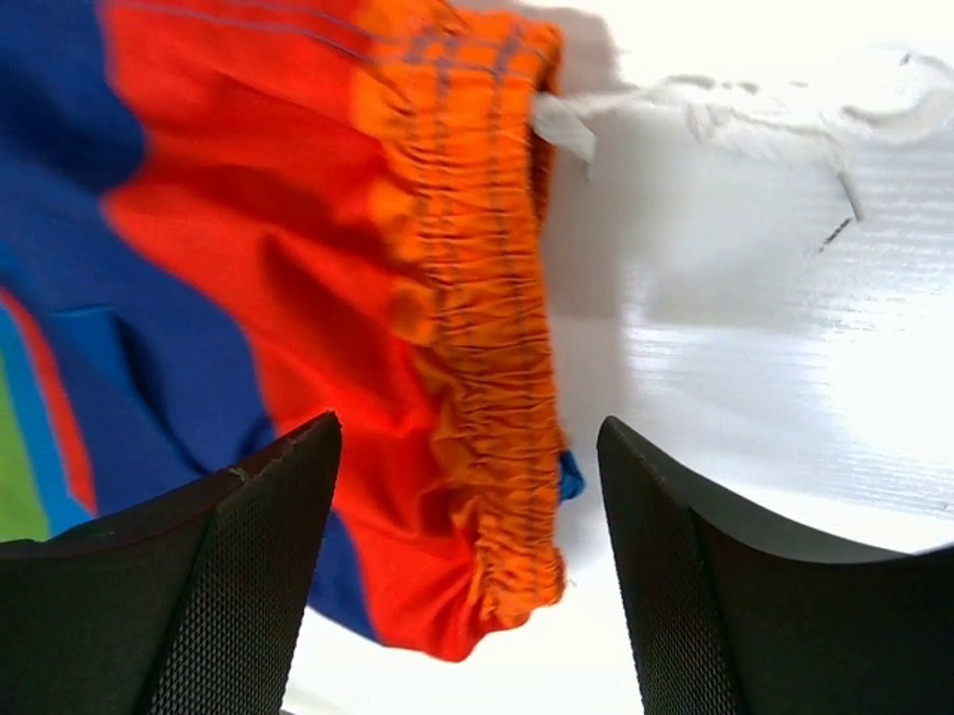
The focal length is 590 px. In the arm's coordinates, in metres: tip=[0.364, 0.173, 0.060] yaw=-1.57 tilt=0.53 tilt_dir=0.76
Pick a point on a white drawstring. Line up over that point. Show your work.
White drawstring: at (796, 122)
Going straight down, the gripper lands at: (473, 419)
Offset right in the image ≈ 0.063 m
Offset up in the image ≈ 0.071 m
Image right, in the arm's axes = (cos(yaw), sin(yaw)) = (cos(-1.57), sin(-1.57)) = (0.001, -1.000)
Image up, in the arm's axes = (-sin(yaw), cos(yaw)) = (1.000, 0.001)
Move = offset right · image right + offset up · image up = 0.063 · (0.001, -1.000) + 0.071 · (1.000, 0.001) = (0.071, -0.063) m
Target = tip + move = (0.364, 0.173) + (0.071, -0.063) = (0.435, 0.110) m
Distance to move = √(0.071² + (-0.063)²) = 0.095 m
Lined up before the move (within 0.02 m)? 0.095 ≥ 0.02, so no
